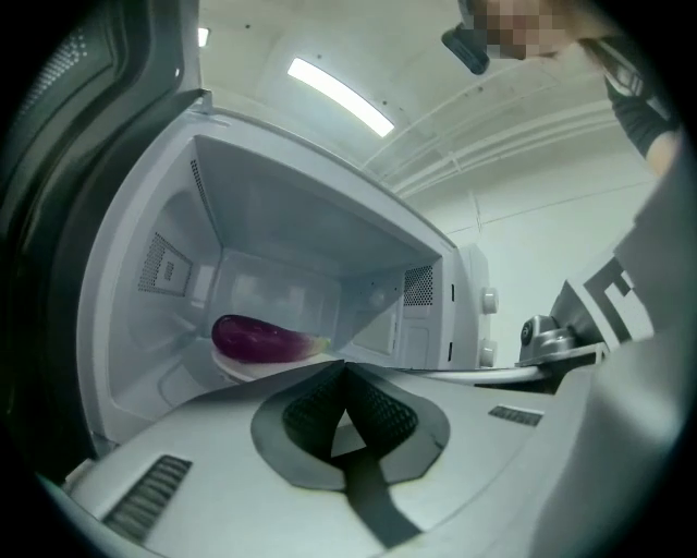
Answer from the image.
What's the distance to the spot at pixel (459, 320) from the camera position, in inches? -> It's roughly 7.7in from the lens.
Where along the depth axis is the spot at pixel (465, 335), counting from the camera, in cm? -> That's 18.5cm.
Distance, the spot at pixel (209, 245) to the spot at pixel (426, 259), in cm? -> About 31.9cm, straight-line.
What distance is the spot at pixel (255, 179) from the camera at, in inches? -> Maybe 4.4in.
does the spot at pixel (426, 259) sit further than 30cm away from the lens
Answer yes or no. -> No
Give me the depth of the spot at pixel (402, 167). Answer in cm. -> Looks like 222.4cm.
